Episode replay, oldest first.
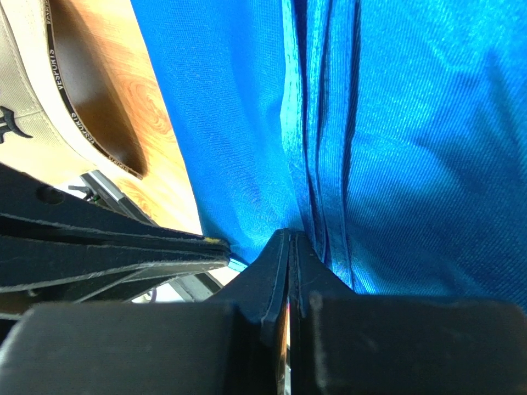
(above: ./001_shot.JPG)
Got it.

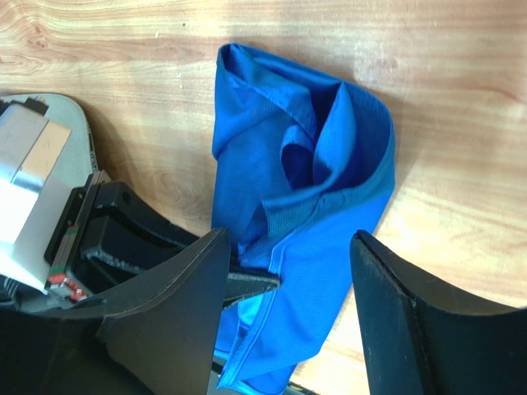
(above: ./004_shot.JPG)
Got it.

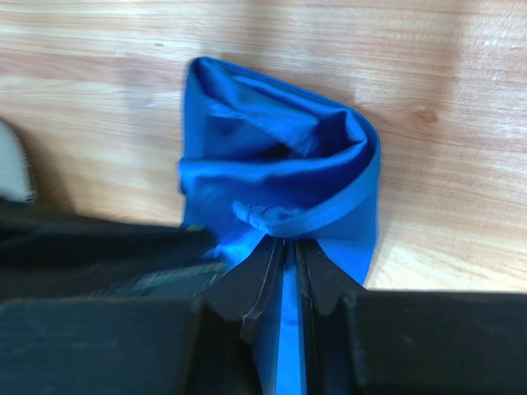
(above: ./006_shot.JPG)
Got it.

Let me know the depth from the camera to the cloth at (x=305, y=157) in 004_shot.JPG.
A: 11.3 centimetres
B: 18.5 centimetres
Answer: B
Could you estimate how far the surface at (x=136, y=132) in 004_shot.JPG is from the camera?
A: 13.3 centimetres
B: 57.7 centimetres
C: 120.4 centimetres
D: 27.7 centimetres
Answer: D
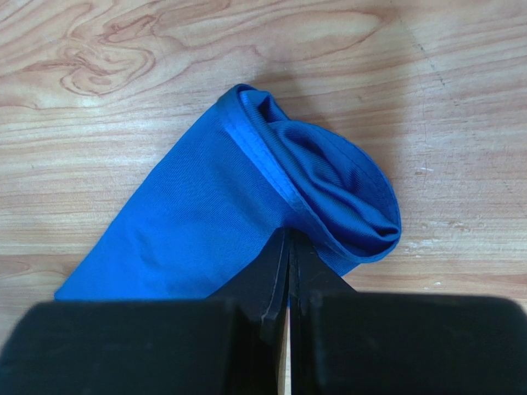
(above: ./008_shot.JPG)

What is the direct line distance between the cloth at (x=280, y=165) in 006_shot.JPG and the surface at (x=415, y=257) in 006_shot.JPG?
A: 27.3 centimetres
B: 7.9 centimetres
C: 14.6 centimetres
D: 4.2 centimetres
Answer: B
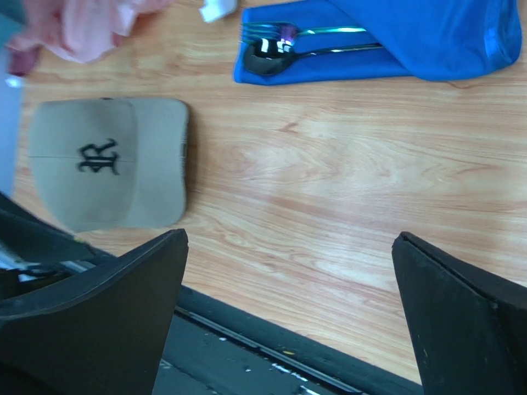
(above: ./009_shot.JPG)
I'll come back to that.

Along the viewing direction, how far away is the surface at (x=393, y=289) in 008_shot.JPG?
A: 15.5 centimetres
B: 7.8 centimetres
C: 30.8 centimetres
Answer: A
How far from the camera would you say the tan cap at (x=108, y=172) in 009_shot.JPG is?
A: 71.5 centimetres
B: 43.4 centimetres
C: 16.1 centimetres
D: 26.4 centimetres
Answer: B
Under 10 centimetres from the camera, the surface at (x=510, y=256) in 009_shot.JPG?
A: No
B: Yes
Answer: A
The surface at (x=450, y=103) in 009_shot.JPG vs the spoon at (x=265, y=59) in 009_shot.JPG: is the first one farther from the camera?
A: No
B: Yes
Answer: A
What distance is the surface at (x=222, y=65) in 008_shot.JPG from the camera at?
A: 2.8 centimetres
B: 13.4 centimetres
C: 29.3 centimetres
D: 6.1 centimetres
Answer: B
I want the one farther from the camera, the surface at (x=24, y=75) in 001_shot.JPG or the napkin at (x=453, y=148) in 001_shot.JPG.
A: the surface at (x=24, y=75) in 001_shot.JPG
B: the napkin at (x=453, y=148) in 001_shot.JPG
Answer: A
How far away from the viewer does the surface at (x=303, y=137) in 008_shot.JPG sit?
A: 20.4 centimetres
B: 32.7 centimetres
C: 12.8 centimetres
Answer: C
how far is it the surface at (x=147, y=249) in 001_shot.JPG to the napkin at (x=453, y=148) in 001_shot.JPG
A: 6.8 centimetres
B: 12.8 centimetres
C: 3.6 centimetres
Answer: B
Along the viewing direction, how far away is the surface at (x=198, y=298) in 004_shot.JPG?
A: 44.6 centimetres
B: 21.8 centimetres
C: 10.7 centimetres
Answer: C
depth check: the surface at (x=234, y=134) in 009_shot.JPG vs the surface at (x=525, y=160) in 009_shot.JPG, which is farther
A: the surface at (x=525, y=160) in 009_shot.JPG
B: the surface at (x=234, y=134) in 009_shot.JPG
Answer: B
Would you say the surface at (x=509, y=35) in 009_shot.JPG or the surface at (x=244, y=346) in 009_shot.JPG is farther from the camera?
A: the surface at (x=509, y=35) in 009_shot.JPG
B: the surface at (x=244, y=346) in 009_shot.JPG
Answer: B
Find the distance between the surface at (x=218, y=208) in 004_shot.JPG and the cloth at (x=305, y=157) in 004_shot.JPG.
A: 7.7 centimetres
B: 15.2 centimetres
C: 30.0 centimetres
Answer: A
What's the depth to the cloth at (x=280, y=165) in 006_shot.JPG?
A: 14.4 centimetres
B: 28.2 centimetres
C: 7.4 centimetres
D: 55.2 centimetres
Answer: A
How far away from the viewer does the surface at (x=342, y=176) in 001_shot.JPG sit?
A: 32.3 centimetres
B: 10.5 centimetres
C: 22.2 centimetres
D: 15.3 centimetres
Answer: B
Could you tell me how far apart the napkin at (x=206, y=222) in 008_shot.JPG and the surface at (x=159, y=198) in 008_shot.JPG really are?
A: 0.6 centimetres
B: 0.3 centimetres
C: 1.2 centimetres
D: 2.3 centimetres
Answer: D
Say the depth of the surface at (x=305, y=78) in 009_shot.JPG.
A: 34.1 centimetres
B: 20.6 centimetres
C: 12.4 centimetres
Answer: A
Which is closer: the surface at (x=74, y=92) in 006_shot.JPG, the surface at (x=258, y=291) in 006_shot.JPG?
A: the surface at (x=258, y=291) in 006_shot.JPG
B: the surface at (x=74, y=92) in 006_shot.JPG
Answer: A
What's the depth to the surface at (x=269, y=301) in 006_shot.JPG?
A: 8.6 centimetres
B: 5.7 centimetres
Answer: A
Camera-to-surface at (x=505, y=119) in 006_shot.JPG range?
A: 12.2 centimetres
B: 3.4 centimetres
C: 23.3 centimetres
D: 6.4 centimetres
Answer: A
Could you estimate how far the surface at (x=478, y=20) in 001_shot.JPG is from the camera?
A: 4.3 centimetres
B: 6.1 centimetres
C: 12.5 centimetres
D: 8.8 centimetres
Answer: B
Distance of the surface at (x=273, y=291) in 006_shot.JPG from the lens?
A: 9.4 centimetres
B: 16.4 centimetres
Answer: A
